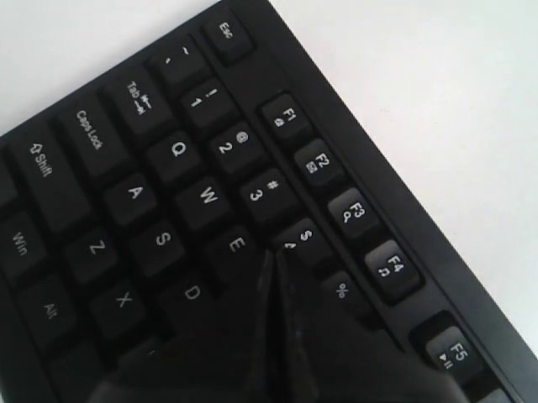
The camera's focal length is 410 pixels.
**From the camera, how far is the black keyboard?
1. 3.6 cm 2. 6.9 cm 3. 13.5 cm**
3

